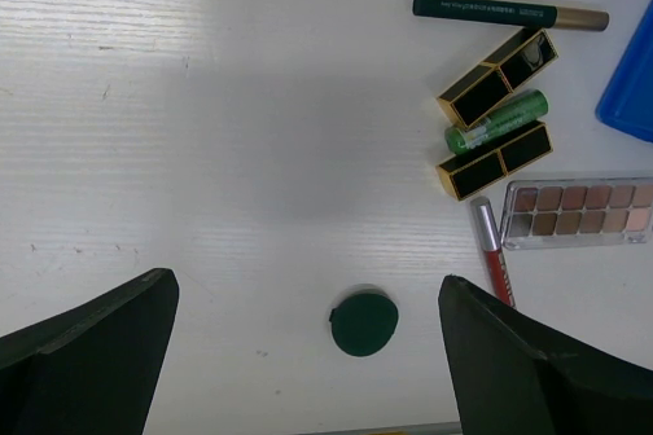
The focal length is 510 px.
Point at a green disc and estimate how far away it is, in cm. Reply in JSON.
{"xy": [364, 323], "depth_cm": 38.5}
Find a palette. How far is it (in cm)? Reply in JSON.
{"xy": [583, 209], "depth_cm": 38.6}
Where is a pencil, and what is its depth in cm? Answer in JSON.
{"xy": [509, 13], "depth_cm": 31.2}
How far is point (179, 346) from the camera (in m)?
0.369
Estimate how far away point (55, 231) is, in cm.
32.1
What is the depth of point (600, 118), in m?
0.359
